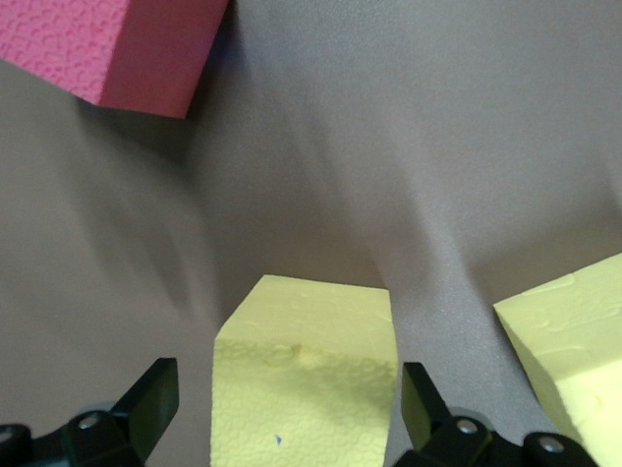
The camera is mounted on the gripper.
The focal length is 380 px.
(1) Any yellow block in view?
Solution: yes
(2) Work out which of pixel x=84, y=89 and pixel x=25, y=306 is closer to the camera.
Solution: Pixel x=84, y=89, it seems.
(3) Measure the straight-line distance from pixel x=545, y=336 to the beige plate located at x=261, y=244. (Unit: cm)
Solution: I can't spot any beige plate.
